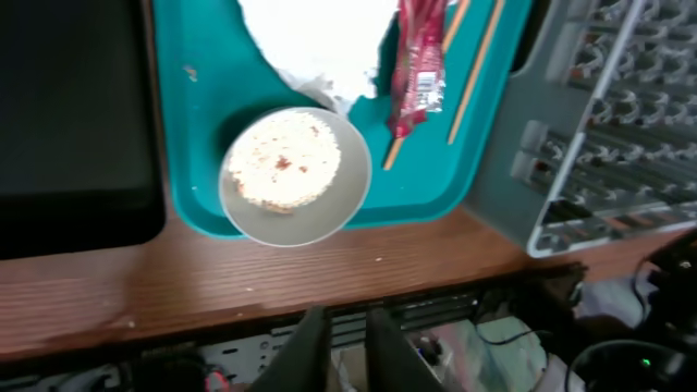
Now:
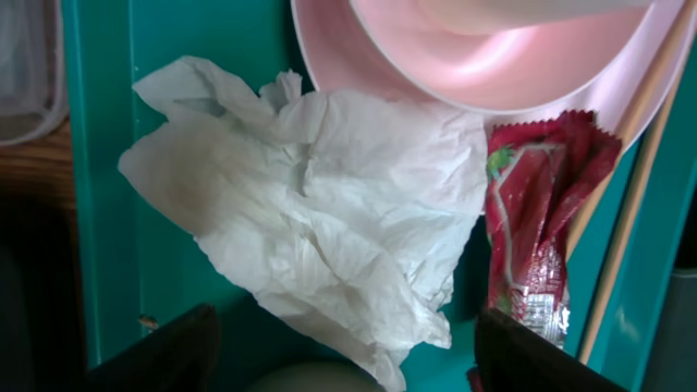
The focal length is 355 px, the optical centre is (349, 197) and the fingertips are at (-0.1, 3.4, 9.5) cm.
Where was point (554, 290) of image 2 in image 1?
[436, 68]
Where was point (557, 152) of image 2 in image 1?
out of view
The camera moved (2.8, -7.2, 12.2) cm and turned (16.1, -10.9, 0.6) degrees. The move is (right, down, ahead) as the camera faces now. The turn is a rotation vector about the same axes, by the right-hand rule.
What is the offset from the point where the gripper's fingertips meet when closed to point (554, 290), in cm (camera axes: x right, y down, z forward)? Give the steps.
Match in image 1: (436, 68)
Lens distortion: small
Without the rotation = (436, 68) rotated by (-16.1, 10.9, -0.6) degrees = (504, 167)
Shift in y = 167 - 290 = -123 px
Pixels from centre = 167 - 197 = -30 px
Depth = (focal length * move down - pixels from centre * move ahead) / shift = (355 * (-7.2) - (-30) * 12.2) / (-123) = (-2556 - (-366)) / (-123) = -2190 / (-123) = 17.8 cm
Right of the camera = (x - centre x) * depth / focal length = (554 - 349) * 17.8 / 355 = 10.3 cm
Down from the camera = (y - centre y) * depth / focal length = (290 - 197) * 17.8 / 355 = 4.7 cm
Offset = (right, down, depth) - fingertips = (10.3, 4.7, 17.8) - (-0.1, 3.4, 9.5) = (10.4, 1.3, 8.3) cm
If I closed now, would that point be between the fingertips? no
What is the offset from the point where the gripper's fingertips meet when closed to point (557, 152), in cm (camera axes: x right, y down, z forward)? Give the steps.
Match in image 1: out of view, so can't triangulate
Depth by eye ~ 14.0 cm
Right of the camera = (x - centre x) * depth / focal length = (557 - 349) * 14.0 / 355 = 8.2 cm
Down from the camera = (y - centre y) * depth / focal length = (152 - 197) * 14.0 / 355 = -1.8 cm
Offset = (right, down, depth) - fingertips = (8.2, -1.8, 14.0) - (-0.1, 3.4, 9.5) = (8.3, -5.2, 4.5) cm
If I closed now, would that point be between the fingertips? no
